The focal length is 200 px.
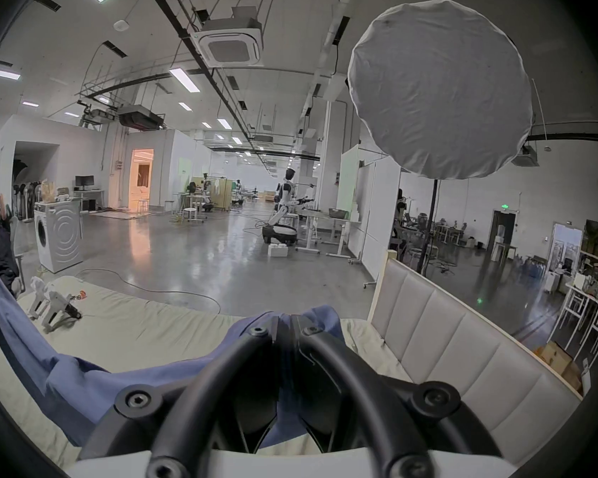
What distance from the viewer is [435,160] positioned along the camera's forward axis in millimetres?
745

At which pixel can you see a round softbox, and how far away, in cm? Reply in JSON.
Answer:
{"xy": [438, 87], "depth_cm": 50.4}

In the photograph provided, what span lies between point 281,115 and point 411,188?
594.6 cm

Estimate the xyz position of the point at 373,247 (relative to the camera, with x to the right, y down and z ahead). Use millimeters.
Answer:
(1105, 128, 2870)

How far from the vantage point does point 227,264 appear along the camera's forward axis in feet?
9.230

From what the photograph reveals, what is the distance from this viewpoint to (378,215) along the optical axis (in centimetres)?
278.5

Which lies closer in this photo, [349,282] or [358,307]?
[358,307]

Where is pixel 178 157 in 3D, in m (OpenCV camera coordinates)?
(-4.173, -2.834, 5.792)

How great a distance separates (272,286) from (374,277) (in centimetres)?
140.5

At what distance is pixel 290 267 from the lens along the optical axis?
3012mm

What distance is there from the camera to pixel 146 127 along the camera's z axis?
4.841 meters

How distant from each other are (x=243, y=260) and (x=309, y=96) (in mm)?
5240

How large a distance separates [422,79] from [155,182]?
293.65 inches

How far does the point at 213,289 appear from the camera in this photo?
2.018m

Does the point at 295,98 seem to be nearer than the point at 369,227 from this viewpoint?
No

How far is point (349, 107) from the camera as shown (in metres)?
5.087

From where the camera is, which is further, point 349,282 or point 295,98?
point 295,98

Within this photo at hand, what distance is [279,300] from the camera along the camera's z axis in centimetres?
202.8
